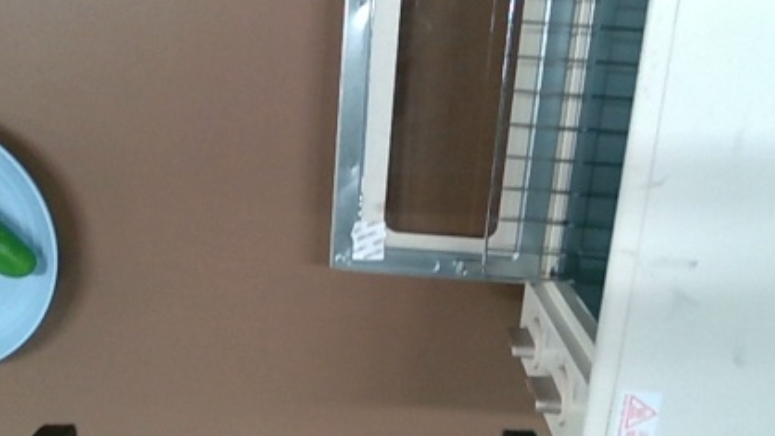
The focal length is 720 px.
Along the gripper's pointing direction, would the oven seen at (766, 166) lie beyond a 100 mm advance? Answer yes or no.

Yes.

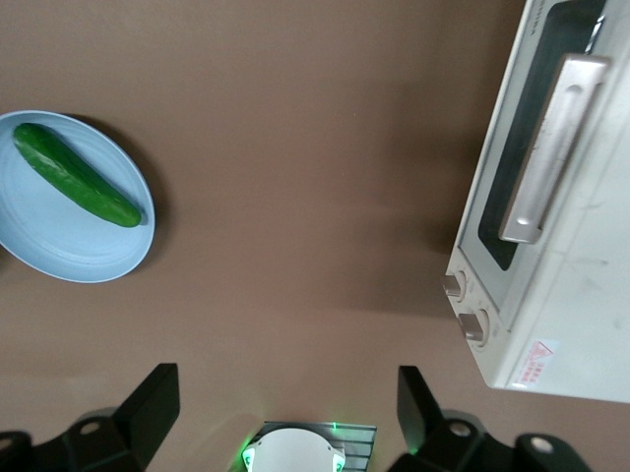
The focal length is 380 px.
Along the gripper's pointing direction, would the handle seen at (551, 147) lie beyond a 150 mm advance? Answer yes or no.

No.

